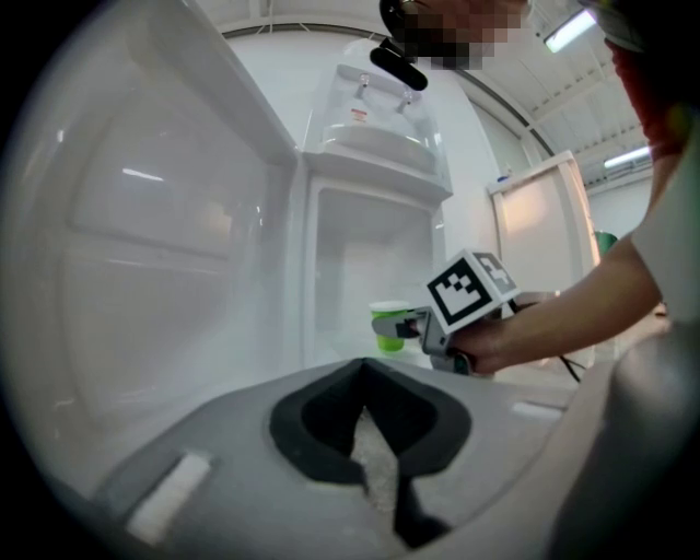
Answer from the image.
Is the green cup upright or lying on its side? The green cup is upright.
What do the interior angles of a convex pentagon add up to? The interior angles of a convex pentagon add up to 540 degrees.
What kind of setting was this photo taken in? Indoors, by a white dispenser
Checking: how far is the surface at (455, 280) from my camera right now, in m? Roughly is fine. around 0.14 m
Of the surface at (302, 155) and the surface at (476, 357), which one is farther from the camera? the surface at (302, 155)
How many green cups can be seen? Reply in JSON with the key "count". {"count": 1}
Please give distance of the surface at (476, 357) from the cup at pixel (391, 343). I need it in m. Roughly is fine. around 0.12 m
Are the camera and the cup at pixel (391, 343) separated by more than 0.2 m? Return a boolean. true
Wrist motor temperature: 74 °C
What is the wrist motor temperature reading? 74 °C
